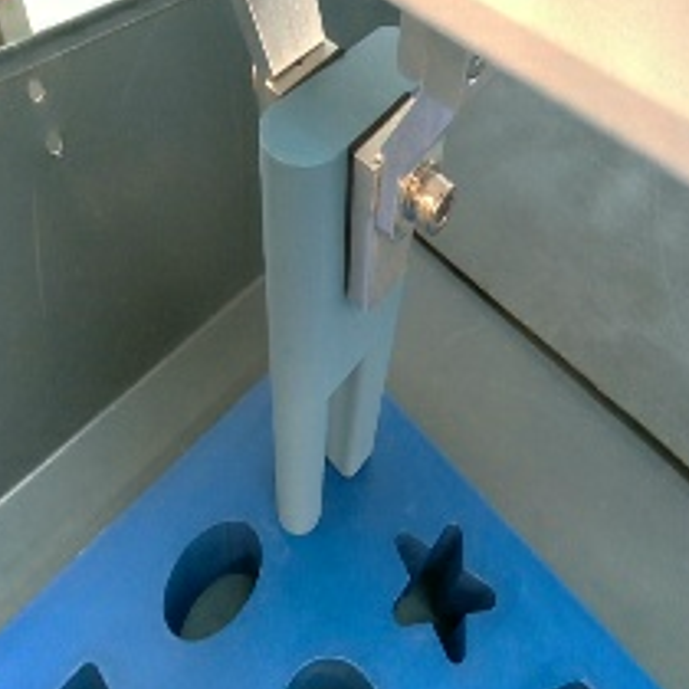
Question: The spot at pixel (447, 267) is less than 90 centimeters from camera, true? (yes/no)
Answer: Yes.

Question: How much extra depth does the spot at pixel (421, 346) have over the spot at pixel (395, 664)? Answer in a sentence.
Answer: It's 14.8 centimeters farther away.

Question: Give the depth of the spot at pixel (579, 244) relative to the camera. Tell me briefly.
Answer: Depth: 34.9 centimeters.

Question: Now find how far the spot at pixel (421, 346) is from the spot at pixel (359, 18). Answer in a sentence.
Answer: It comes to 17.3 centimeters.

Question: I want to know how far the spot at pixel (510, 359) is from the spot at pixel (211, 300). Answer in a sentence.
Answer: The distance is about 20.5 centimeters.

